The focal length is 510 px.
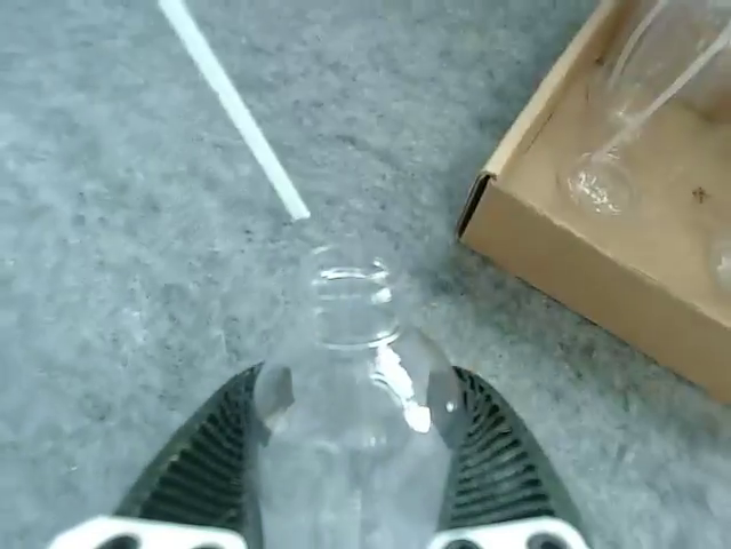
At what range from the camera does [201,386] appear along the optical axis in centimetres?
16.7

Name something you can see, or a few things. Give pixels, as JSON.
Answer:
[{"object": "uncapped bottle", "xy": [348, 447]}]

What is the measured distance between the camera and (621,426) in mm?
179

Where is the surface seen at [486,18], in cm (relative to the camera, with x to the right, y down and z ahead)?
(5.8, -13.8, 28.0)

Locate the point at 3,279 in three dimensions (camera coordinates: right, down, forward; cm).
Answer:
(-12.8, 0.2, 17.6)

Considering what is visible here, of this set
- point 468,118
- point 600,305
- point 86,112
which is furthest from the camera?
point 468,118

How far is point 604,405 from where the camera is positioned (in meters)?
0.181

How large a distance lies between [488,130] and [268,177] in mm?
104

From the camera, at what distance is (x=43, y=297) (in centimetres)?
17.5

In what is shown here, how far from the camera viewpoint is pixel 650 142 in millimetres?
249

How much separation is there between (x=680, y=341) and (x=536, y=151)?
10.3cm

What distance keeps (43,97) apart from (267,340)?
14.6cm

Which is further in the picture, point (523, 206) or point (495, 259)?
point (495, 259)

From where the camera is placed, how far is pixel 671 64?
24.5 cm

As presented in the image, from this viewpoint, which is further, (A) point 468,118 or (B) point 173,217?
(A) point 468,118

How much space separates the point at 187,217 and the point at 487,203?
0.367 feet

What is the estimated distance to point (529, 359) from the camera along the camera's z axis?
0.611 ft

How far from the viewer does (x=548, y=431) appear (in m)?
0.174
